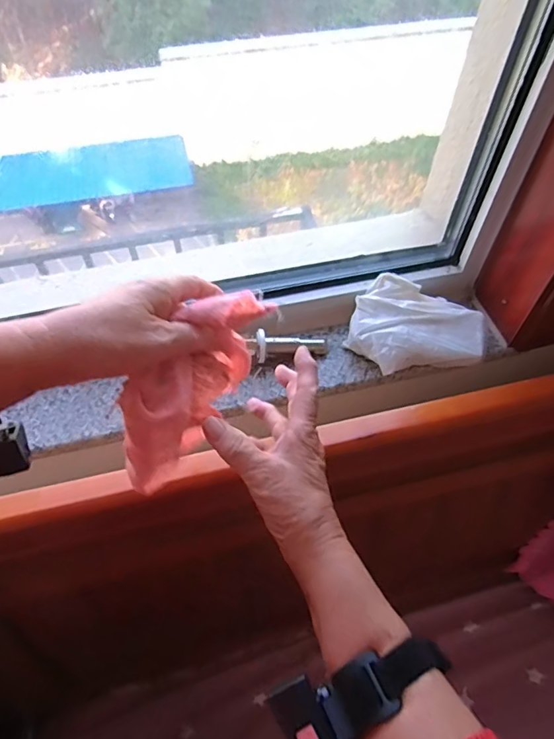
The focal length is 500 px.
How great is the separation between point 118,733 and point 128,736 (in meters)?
0.019

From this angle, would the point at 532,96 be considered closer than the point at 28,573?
Yes

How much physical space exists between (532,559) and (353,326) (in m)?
0.537

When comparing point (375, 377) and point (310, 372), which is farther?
point (375, 377)

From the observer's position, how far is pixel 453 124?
0.675 meters

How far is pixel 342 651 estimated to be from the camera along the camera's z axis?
0.315m

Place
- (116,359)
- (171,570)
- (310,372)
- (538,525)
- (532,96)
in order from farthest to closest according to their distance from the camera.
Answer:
(538,525) → (171,570) → (532,96) → (310,372) → (116,359)

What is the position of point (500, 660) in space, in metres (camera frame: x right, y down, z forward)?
(0.379, 0.493, 0.840)

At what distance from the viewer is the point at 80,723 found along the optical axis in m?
0.756

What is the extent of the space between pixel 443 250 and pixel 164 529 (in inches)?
19.53

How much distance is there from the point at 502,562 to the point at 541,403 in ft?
1.424

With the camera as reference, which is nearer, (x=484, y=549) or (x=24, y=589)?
(x=24, y=589)

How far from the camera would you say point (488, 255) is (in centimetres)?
62.2

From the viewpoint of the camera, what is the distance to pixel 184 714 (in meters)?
0.809

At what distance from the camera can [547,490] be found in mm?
728

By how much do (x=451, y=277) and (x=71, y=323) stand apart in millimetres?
518

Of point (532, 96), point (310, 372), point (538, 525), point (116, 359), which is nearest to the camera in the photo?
point (116, 359)

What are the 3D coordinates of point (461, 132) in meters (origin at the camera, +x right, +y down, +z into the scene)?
(0.250, -0.321, 0.673)

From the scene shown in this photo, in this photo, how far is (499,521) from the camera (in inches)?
30.82

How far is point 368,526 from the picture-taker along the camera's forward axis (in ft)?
2.243

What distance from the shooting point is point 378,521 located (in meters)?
0.683

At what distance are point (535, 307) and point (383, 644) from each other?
406mm

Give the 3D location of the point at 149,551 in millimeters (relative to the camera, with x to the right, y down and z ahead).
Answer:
(-145, 208, 568)
